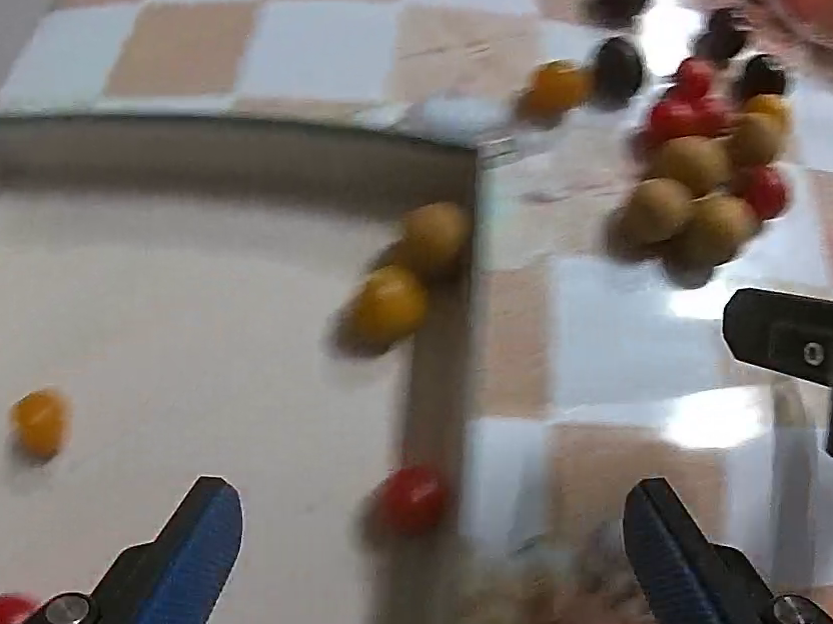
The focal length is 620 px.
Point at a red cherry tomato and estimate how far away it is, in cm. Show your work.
Pixel: (411, 494)
Endpoints: (413, 466), (413, 534)
Size in pixels = 534 − 466 = 68 px
Physical size ≈ 2.0 cm
Distance = focal length × physical size / size in pixels = 620 × 2.0 / 68 = 18.2 cm
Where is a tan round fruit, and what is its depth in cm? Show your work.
Pixel: (434, 241)
Endpoints: (428, 278), (439, 202)
Size in pixels = √((439 − 428)² + (278 − 202)²) = 77 px
Physical size ≈ 2.5 cm
Distance = focal length × physical size / size in pixels = 620 × 2.5 / 77 = 20.1 cm
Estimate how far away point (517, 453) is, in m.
0.20
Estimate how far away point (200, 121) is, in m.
0.20
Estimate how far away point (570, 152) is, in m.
0.24
